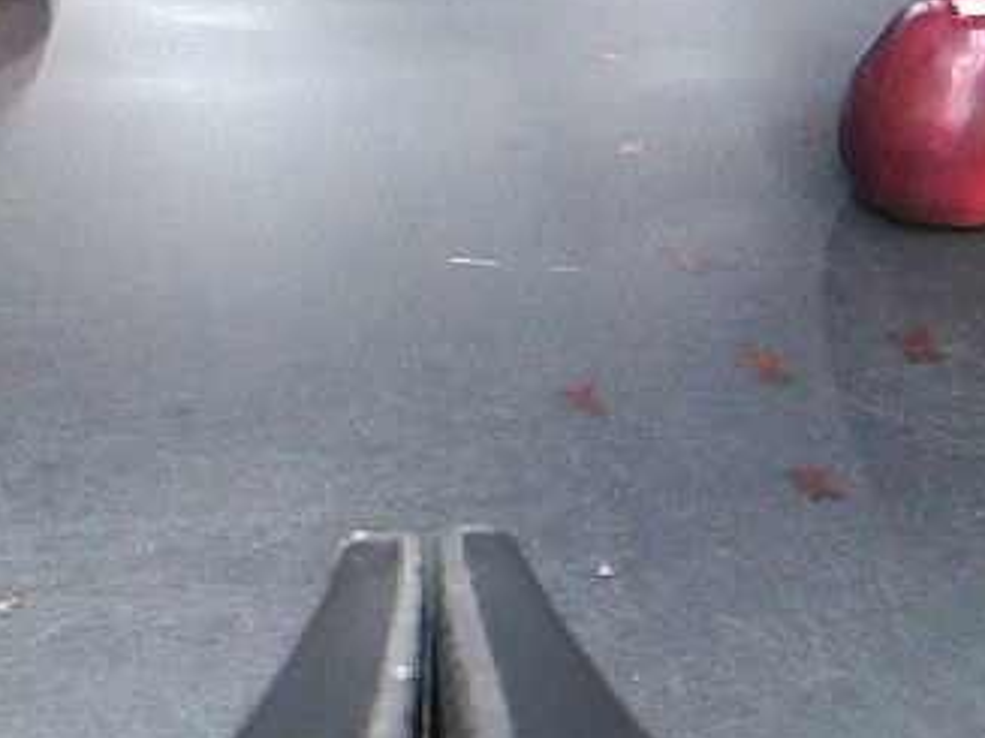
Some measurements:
**Question:** Distance between end-effector fingertips and the black tray in inches?
**Answer:** 14.9

